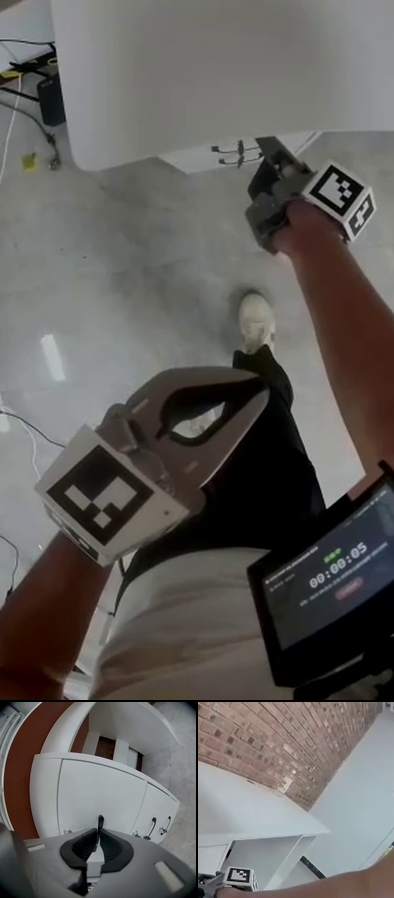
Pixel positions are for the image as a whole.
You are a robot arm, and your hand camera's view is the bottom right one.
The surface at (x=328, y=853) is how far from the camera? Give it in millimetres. Roughly 1811mm
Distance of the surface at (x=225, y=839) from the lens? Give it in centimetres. Roughly 36.7cm
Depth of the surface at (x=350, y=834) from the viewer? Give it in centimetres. Roughly 172.4cm
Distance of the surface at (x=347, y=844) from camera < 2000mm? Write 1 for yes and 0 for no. 1
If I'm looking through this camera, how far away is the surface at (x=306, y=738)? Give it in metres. Roughly 1.250m
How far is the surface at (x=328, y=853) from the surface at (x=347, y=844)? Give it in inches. Roughly 12.1in
